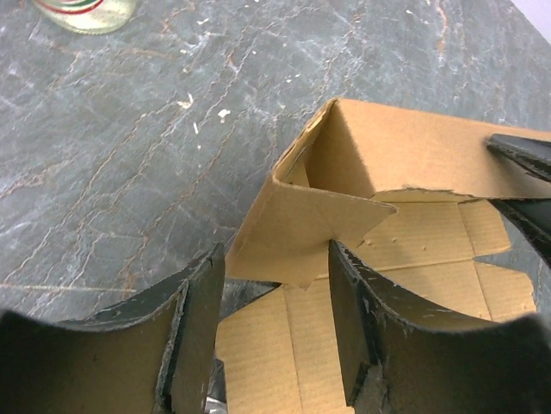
Taking the paper box at [394, 183] as reference, the bottle at [81, 16] appears on the left side in the photo.
The paper box at [394, 183] is the target; the vertical direction the bottle at [81, 16] needs to travel in the image is down.
toward the paper box at [394, 183], the camera-relative depth direction for the bottle at [81, 16]: closer
